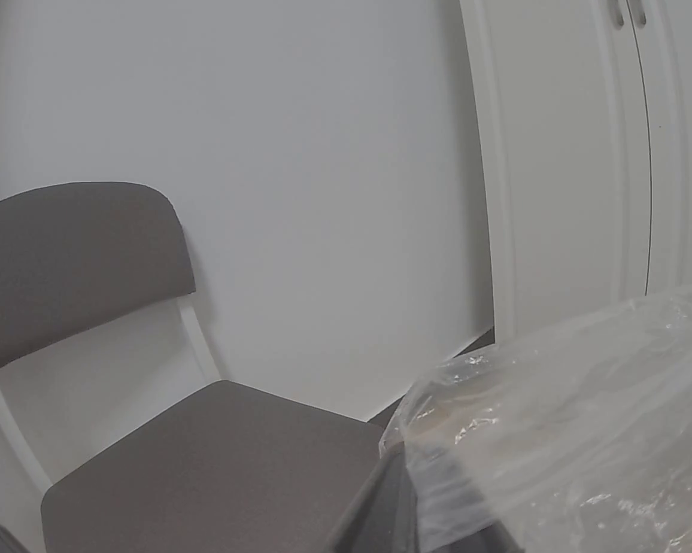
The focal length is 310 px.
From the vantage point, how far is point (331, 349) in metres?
0.762

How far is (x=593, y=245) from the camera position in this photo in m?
0.532

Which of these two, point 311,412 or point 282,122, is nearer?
point 311,412

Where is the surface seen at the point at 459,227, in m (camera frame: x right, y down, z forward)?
(0.382, -0.170, 1.003)

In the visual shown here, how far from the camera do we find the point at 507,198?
2.238 ft

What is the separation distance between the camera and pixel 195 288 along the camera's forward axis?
52.9 cm

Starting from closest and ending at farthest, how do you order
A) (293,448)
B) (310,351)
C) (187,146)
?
(293,448) → (187,146) → (310,351)

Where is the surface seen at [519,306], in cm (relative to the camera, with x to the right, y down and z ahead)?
(45.8, 8.0, 73.5)

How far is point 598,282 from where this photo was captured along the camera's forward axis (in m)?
0.539

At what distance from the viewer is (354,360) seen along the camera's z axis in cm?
80.2

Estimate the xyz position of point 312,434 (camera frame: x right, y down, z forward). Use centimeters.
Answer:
(-4.5, 18.6, 34.9)

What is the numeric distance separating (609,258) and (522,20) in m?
0.582

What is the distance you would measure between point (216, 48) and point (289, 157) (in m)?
0.272

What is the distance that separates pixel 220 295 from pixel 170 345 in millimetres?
133

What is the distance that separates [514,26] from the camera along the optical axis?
1.723 ft

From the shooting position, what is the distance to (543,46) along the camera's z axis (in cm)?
49.0

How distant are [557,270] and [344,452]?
24.63 inches

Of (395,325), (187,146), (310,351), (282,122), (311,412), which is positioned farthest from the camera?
(395,325)

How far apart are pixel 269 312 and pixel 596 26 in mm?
910

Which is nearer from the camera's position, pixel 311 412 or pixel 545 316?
pixel 311 412

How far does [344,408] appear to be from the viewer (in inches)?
31.32

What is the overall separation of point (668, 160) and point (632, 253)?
20.7 cm

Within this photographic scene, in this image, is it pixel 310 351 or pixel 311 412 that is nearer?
pixel 311 412
